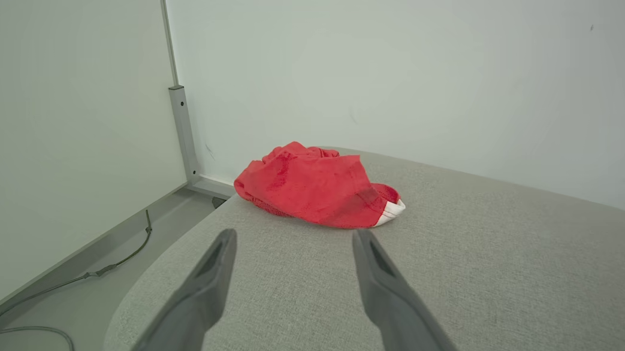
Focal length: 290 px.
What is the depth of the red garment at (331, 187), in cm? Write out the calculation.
True span ≈ 19.6 cm
Opposite edges: (245, 169), (405, 204)
Span in the image = √((405 - 245)² + (204 - 169)²) = 164 px
Depth = focal length × true span / span in the image = 290 × 19.6 / 164 = 34.7 cm
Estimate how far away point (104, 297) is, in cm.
66.3
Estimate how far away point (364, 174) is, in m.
0.30
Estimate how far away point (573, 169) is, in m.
0.55
